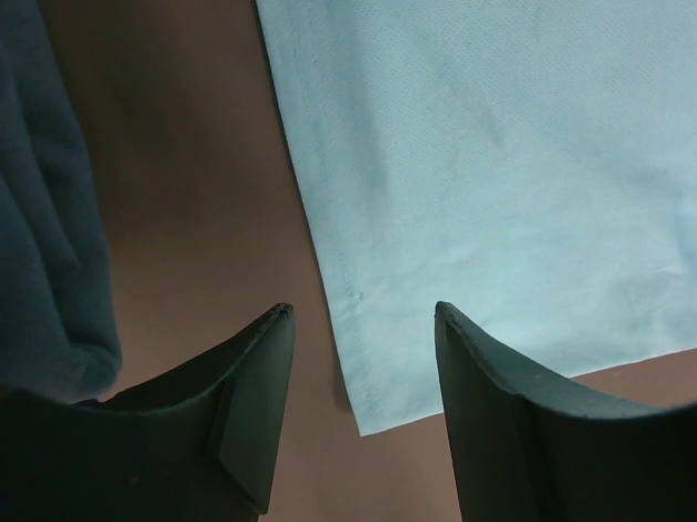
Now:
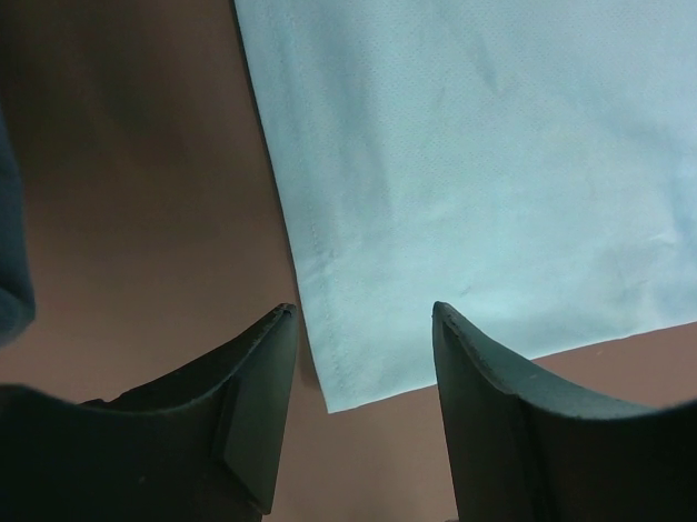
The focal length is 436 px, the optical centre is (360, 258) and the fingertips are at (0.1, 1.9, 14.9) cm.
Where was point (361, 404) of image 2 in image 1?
[390, 427]
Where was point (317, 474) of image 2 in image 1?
[351, 492]
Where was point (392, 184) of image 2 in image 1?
[413, 234]
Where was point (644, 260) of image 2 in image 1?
[653, 290]
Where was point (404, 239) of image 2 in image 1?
[425, 280]
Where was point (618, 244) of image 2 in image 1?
[627, 277]
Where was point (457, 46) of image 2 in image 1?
[468, 116]
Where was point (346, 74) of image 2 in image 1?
[371, 146]
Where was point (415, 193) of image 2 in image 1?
[434, 240]
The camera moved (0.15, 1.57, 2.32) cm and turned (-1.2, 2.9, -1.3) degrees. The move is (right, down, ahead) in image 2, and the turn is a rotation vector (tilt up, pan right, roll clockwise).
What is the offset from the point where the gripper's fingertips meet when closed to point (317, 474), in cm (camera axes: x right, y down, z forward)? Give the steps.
In image 1: (351, 492)
Lens distortion: small
Without the rotation = (351, 492) rotated by (1.2, -2.9, 1.3) degrees = (324, 480)
Disparity in x = 324 - 317 = 7 px, too small to triangulate
Depth ≈ 27.1 cm
Right of the camera ≈ -2.7 cm
Down from the camera ≈ 13.6 cm
From the fingertips = (right, down, depth) - fingertips = (-2.7, 13.6, 27.1) - (0.1, 1.9, 14.9) = (-2.8, 11.7, 12.2) cm
Between the fingers? no
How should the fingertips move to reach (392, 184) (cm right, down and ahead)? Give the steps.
In image 1: (413, 234)
Lens distortion: small
Without the rotation = (413, 234) rotated by (1.2, -2.9, 1.3) degrees = (391, 226)
Disparity in y = 226 - 184 = 42 px
Pixels from centre = 226 - 258 = -32 px
Depth = (focal length * move down - pixels from centre * move ahead) / disparity = (436 * 1.57 - (-32) * 2.32) / 42 = (684.52 - (-74.24)) / 42 = 758.76 / 42 = 18.1 cm
Right of the camera = (x - centre x) * depth / focal length = (392 - 360) * 18.1 / 436 = 1.3 cm
Down from the camera = (y - centre y) * depth / focal length = (184 - 258) * 18.1 / 436 = -3.1 cm
From the fingertips = (right, down, depth) - fingertips = (1.3, -3.1, 18.1) - (0.1, 1.9, 14.9) = (1.2, -5.0, 3.2) cm
Between the fingers? no
